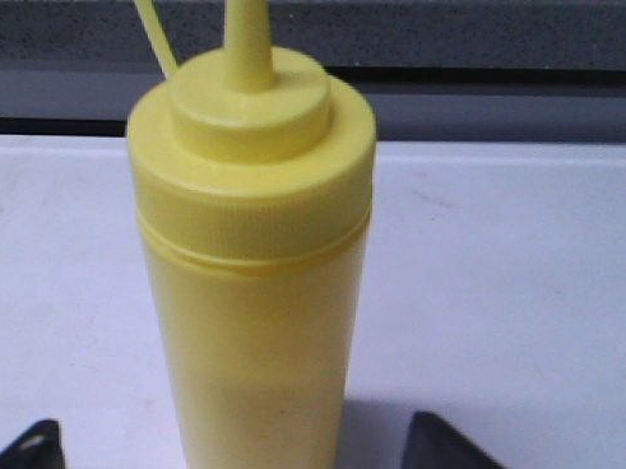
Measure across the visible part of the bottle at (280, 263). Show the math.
Actual span ≈ 5.3 cm
Opposite edges: (148, 263), (362, 263)
Span in the image = 362 - 148 = 214 px
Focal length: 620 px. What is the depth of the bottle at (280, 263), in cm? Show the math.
Depth = focal length * actual span / span in the image = 620 * 5.3 / 214 = 15.4 cm
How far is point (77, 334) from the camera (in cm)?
31.2
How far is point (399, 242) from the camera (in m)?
0.35
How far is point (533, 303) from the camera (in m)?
0.32
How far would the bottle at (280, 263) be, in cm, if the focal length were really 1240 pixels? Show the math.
Depth = focal length * actual span / span in the image = 1240 * 5.3 / 214 = 30.7 cm
